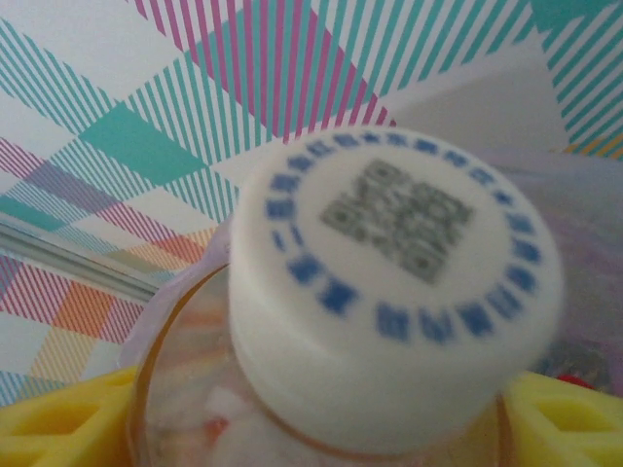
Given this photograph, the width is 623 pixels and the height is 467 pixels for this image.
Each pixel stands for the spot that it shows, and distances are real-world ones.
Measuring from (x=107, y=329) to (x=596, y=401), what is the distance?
0.841 meters

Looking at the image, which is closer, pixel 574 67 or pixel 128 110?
pixel 574 67

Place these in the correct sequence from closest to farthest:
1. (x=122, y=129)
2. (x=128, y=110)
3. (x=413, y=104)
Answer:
(x=413, y=104) → (x=128, y=110) → (x=122, y=129)

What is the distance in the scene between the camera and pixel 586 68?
0.625 feet

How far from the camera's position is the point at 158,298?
21.0cm

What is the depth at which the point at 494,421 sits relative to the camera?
0.235 ft

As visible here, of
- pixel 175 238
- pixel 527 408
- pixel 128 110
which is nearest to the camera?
pixel 527 408

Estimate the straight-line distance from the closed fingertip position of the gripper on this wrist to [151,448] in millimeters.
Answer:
39

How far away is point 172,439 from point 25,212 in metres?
0.633

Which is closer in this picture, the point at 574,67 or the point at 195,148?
the point at 574,67

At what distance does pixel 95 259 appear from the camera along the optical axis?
713 mm

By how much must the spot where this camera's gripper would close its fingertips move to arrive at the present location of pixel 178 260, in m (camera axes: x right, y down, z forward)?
(-0.208, 0.006, 0.521)

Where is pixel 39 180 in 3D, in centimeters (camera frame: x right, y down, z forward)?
(-31.5, -6.4, 44.7)

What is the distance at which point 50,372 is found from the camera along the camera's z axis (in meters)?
0.676

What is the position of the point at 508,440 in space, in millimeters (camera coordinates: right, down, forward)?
(36, 37, 68)

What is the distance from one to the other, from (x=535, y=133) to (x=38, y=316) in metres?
0.786

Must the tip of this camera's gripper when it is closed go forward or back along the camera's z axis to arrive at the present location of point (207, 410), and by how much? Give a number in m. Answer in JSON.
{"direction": "back", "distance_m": 0.025}

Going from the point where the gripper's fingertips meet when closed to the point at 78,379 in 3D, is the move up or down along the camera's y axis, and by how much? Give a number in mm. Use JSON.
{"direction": "down", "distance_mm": 236}

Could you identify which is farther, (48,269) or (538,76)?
(48,269)

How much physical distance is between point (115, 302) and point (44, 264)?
15.0 cm

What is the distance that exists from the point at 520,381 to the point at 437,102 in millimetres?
191

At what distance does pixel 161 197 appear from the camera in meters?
0.422

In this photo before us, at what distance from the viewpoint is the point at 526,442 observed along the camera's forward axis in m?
0.062

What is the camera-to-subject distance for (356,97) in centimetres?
23.9

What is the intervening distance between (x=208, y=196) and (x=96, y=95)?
0.140m

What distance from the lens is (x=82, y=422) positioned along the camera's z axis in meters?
0.071

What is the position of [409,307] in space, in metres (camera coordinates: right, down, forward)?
(0.014, 0.010, 0.051)
